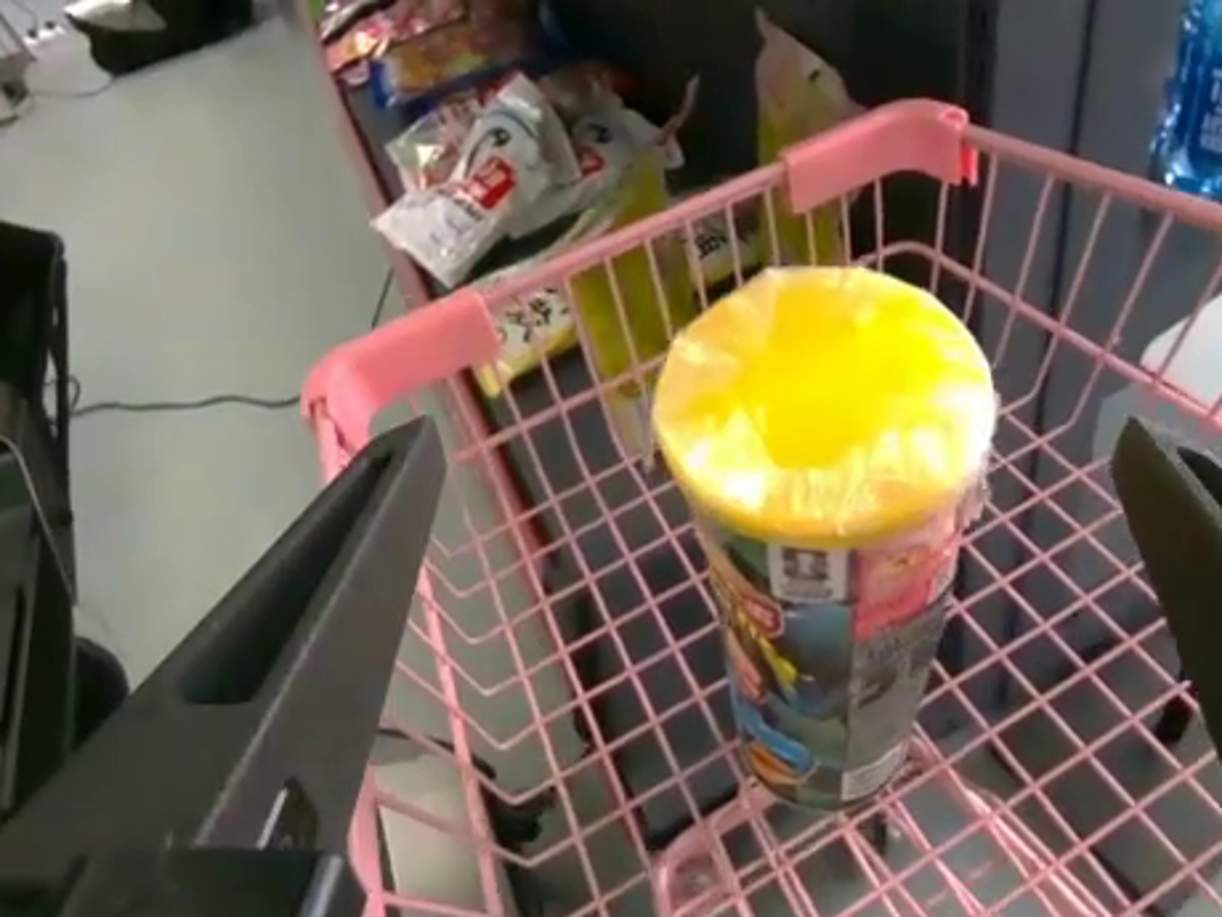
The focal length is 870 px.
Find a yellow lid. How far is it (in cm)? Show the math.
Position in the image: (824, 413)
Opposite edges: (654, 407), (994, 407)
Size in pixels = 994 - 654 = 340 px
Physical size ≈ 6.9 cm
Distance = focal length * physical size / size in pixels = 870 * 6.9 / 340 = 17.7 cm
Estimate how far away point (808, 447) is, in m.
0.171
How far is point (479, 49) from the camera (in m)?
0.941
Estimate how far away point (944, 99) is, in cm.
44.4
